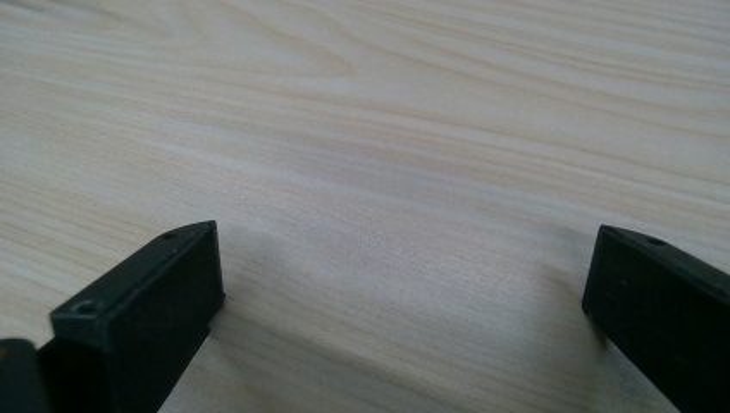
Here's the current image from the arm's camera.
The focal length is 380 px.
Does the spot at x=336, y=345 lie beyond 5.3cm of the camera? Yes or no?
Yes
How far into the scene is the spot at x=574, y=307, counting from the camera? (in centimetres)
The spot at x=574, y=307 sits about 9.8cm away.
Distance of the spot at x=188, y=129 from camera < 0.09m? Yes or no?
No
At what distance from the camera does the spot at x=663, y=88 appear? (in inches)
Somewhere near 5.1in.
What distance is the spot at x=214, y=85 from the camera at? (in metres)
About 0.132m from the camera.
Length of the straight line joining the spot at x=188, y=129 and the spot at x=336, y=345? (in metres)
About 0.084m, straight-line.
